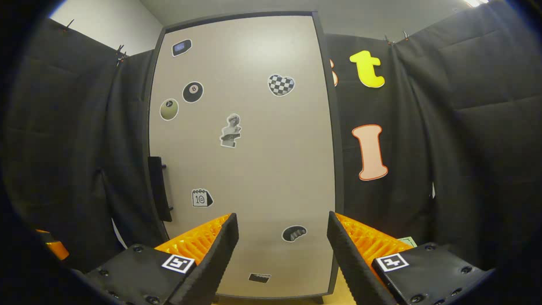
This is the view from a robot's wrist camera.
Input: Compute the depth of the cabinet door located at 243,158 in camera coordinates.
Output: Its depth is about 12.5 inches.
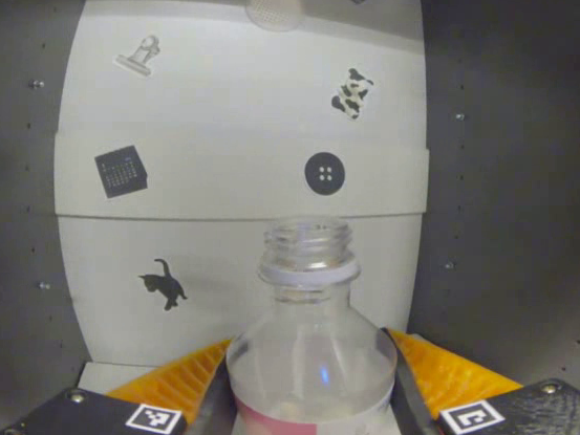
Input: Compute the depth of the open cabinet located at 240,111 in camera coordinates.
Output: Its depth is about 3.1 inches.
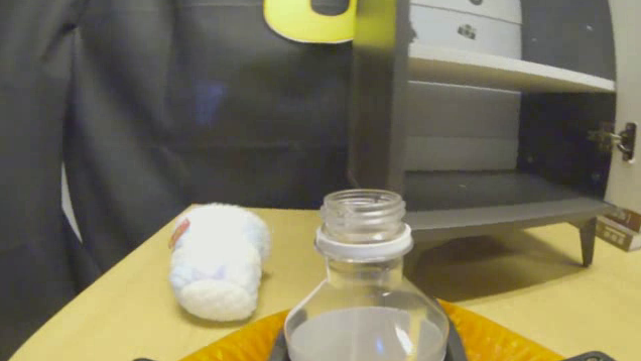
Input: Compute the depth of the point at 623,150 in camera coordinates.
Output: Its depth is about 11.5 inches.
